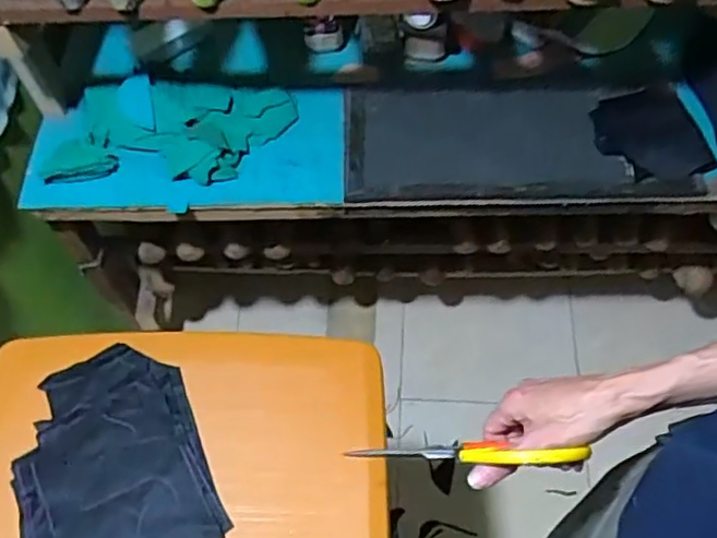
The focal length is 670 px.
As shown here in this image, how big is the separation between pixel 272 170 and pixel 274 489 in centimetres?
56.3

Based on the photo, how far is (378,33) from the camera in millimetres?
1206

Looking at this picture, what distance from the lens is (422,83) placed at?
121.4 cm

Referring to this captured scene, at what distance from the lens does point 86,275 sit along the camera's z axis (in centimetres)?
125.0

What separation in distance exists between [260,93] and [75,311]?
52.3 centimetres

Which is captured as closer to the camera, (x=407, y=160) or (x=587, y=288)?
(x=407, y=160)

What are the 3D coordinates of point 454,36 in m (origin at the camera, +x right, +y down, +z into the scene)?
(0.165, -0.394, 1.202)

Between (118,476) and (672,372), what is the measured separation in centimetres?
54.9

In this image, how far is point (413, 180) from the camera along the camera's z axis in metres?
1.071

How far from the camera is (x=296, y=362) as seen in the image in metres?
0.789

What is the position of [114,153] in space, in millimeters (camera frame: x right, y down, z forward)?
(-394, -181, 1100)

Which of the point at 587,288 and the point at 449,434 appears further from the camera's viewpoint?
the point at 587,288

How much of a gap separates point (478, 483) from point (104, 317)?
94.1 centimetres

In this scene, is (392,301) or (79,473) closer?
(79,473)

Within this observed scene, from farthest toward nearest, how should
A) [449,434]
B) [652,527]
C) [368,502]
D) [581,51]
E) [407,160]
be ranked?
[449,434]
[581,51]
[407,160]
[368,502]
[652,527]

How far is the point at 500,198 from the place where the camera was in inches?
41.30

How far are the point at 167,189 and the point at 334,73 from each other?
0.405 metres

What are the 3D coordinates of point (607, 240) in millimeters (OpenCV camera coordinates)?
(460, -47, 1254)

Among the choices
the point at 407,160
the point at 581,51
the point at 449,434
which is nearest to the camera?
the point at 407,160

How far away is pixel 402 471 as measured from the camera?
4.644 feet

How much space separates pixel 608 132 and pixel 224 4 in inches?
24.27

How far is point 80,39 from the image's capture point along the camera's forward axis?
3.702ft

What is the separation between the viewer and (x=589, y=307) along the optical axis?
1.678 meters
